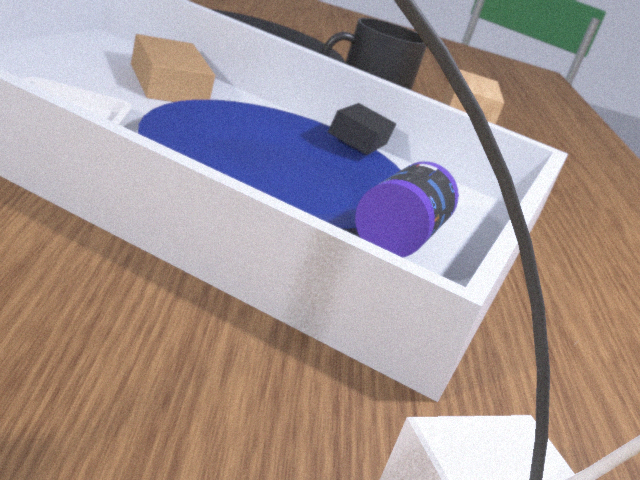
- From the camera, how far is the box at pixel (361, 128) in inches?
- Roughly 29.6 inches from the viewpoint.
- what is distance of the plate at pixel (272, 153) to the camera
(in inches)
- It's 29.3 inches away.
- Tell me the distance from the viewpoint to the bottle at pixel (407, 208). (in inches)
- Roughly 21.6 inches.
- Along the viewing direction, how far away is the spot at (186, 203) in inches?
- I'd estimate 20.0 inches.
- please estimate depth for the spot at (552, 149)
(in inches)
- It's roughly 30.9 inches from the lens.
- How far does the camera sit from the spot at (48, 31) in inches?
- About 34.5 inches from the camera.
